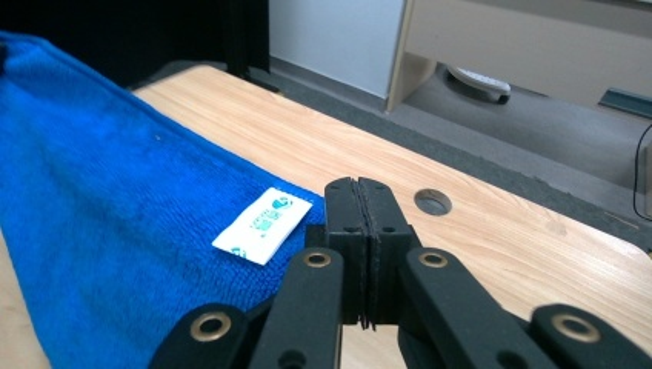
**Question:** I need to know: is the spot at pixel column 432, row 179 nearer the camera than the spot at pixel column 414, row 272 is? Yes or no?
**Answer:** No

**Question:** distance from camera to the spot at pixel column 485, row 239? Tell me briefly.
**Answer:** Maybe 15.8 inches.

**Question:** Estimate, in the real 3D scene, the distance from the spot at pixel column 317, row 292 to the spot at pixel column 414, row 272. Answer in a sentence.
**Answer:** They're about 0.8 inches apart.

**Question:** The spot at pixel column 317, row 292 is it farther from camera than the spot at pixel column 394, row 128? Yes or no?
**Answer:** No

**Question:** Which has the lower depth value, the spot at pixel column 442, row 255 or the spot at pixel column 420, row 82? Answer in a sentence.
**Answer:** The spot at pixel column 442, row 255 is closer.

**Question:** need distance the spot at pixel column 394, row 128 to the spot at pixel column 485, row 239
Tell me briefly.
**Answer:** About 49.0 inches, straight-line.

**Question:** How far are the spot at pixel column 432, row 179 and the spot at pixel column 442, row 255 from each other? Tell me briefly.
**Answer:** About 16.8 inches apart.

